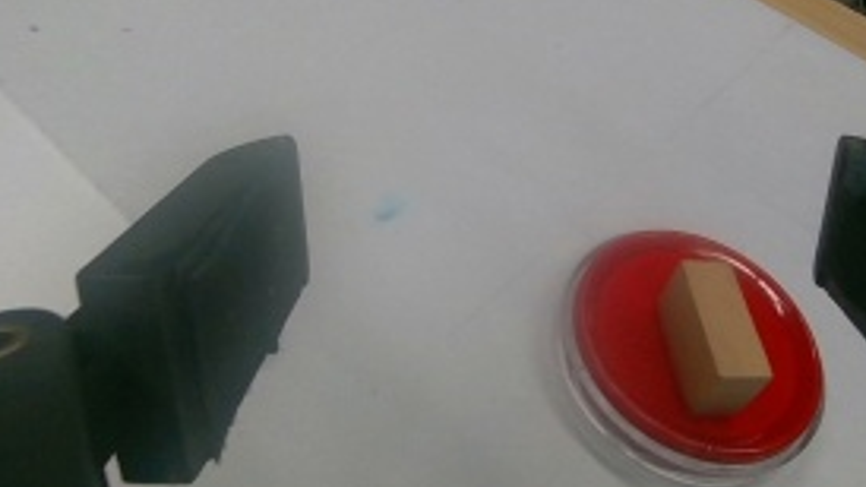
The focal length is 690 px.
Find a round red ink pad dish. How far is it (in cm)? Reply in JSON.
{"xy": [712, 450], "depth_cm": 17.7}
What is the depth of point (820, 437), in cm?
20.3
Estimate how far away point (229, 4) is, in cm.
29.0
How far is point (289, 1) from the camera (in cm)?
30.0
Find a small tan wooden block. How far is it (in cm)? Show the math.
Position in the image: (715, 349)
Edge pixels: (688, 264), (736, 409)
Size in pixels = sqrt((736 - 688)**2 + (409 - 264)**2) = 153 px
Real size ~ 3.8 cm
Depth = focal length * real size / size in pixels = 690 * 3.8 / 153 = 17.1 cm
